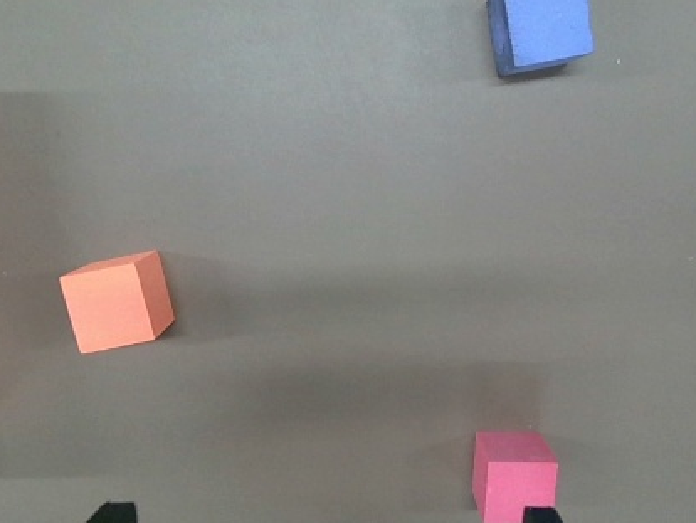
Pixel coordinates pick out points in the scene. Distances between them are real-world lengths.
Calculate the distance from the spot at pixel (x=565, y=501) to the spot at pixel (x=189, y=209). 43.1 cm.
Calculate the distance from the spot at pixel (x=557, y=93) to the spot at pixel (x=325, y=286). 25.0 cm.
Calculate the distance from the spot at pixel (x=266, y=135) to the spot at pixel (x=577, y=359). 33.1 cm.
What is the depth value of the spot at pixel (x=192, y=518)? 59.9 cm.
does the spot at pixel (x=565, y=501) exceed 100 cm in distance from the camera No.
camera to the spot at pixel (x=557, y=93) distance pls 52.9 cm.
